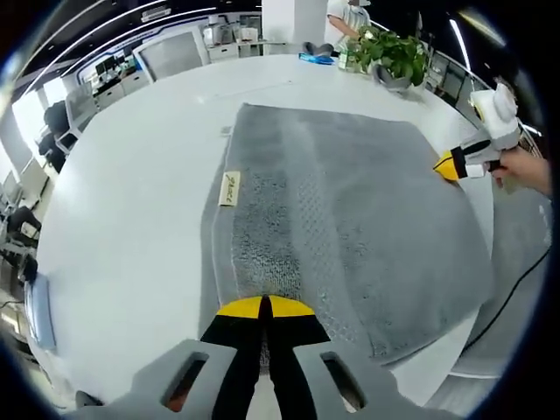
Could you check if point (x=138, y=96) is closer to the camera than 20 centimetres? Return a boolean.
false
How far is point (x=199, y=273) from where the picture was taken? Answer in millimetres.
Point (x=199, y=273) sits about 133 millimetres away.
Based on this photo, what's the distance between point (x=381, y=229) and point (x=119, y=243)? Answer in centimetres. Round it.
roughly 26 centimetres
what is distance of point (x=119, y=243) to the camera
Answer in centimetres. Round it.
Roughly 15 centimetres from the viewpoint.
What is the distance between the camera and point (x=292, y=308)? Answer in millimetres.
90 millimetres, roughly.
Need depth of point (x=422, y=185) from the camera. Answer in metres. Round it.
Roughly 0.17 metres from the viewpoint.
